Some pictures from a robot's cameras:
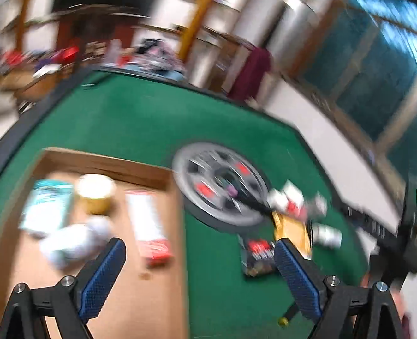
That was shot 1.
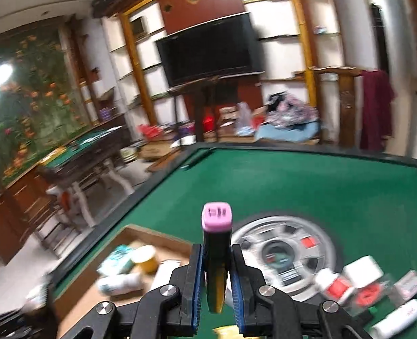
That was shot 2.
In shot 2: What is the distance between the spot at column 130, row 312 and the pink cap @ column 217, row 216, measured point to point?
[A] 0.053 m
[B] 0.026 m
A
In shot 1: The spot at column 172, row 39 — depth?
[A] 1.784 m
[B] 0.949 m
A
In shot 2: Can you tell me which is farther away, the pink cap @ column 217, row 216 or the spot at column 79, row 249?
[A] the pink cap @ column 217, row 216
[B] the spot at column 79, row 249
B
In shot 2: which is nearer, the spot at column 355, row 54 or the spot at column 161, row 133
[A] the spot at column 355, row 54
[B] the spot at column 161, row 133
A
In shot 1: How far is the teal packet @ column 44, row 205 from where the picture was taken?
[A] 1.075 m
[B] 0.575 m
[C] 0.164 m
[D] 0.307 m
C
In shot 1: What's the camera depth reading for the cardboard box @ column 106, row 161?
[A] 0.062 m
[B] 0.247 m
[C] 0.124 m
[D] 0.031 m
B
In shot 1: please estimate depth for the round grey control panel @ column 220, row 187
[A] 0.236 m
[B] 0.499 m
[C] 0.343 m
C
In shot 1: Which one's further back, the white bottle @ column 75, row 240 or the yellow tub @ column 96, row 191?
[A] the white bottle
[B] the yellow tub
B
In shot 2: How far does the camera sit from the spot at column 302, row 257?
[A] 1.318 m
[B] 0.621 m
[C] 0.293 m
C
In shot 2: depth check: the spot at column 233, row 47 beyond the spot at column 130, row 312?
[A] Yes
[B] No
A
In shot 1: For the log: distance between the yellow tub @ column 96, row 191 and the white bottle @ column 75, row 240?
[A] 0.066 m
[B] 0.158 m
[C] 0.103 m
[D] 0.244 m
A
